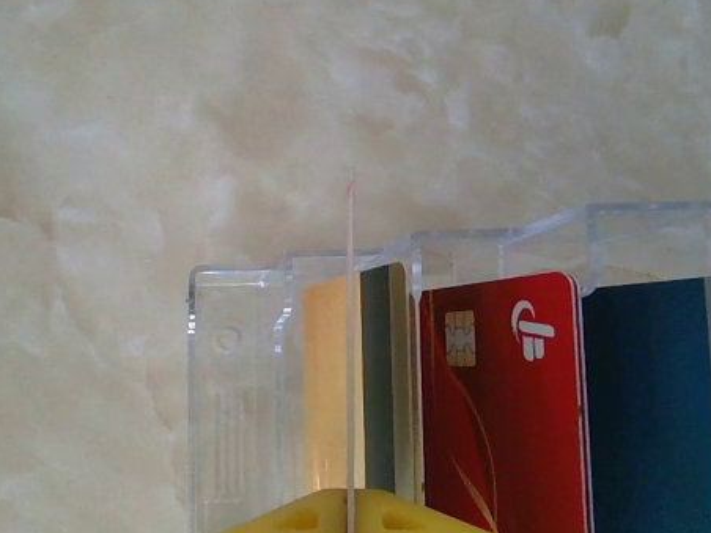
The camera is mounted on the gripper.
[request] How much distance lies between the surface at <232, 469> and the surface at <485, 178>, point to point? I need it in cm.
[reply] roughly 12.0 centimeters
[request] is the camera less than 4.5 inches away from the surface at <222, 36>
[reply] No.
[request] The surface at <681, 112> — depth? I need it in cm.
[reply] About 21.2 centimeters from the camera.
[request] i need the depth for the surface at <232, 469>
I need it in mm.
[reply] The surface at <232, 469> sits about 181 millimeters away.
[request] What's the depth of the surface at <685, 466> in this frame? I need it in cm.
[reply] It's roughly 9.9 centimeters from the lens.
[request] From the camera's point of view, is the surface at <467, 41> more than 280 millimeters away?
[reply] No.
